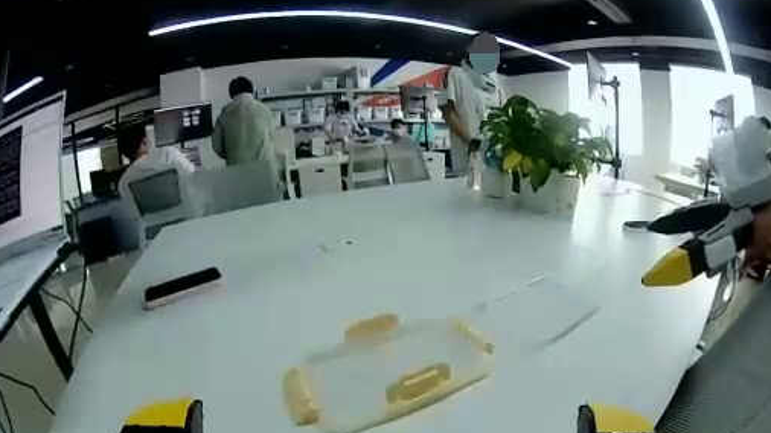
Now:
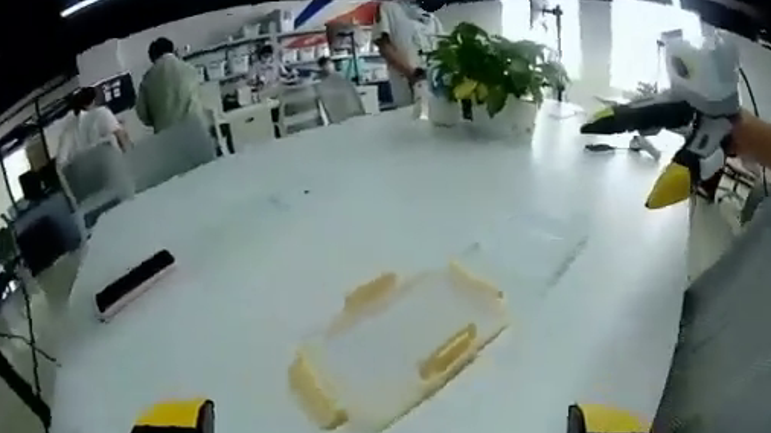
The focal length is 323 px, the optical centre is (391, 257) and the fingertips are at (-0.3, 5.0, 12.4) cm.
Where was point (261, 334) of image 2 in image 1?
[273, 348]
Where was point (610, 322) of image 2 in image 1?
[595, 387]
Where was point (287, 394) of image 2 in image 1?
[278, 396]
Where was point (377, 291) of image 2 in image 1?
[377, 328]
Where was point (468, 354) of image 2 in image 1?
[439, 391]
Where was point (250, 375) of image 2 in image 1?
[252, 377]
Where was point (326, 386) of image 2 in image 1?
[313, 397]
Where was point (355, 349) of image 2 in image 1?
[344, 372]
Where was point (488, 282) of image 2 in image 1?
[482, 337]
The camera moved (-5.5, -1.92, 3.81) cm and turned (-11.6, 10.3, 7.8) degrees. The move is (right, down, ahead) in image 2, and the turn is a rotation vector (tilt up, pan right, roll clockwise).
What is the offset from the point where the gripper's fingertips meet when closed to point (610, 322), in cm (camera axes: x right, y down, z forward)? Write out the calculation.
Same point in image 1: (595, 387)
Lens distortion: large, but it mostly cancels out here
Without the rotation = (595, 387) rotated by (11.6, -10.3, -7.8) degrees = (523, 287)
Parallax in x = 523 - 610 = -87 px
Pixels from centre = 523 - 391 = 132 px
Depth = (focal length * move right - pixels from centre * move ahead) / parallax = (323 * (-5.5) - 132 * 3.81) / (-87) = (-1776.5 - 502.92) / (-87) = -2279.42 / (-87) = 26.2 cm
Right of the camera: about 21.7 cm
Down from the camera: about 6.4 cm
Offset = (right, down, depth) - fingertips = (21.7, 6.4, 26.2) - (-0.3, 5.0, 12.4) = (22.0, 1.4, 13.8) cm
Is that point where the fingertips would close? no
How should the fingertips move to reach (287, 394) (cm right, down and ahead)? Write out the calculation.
Same point in image 1: (278, 396)
Lens distortion: large, but it mostly cancels out here
Without the rotation = (278, 396) rotated by (11.6, -10.3, -7.8) degrees = (235, 349)
Parallax in x = 235 - 287 = -52 px
Pixels from centre = 235 - 391 = -156 px
Depth = (focal length * move right - pixels from centre * move ahead) / parallax = (323 * (-5.5) - (-156) * 3.81) / (-52) = (-1776.5 - (-594.36)) / (-52) = -1182.14 / (-52) = 22.7 cm
Right of the camera: about -8.1 cm
Down from the camera: about 10.6 cm
Offset = (right, down, depth) - fingertips = (-8.1, 10.6, 22.7) - (-0.3, 5.0, 12.4) = (-7.8, 5.6, 10.3) cm
Is that point where the fingertips would close? no
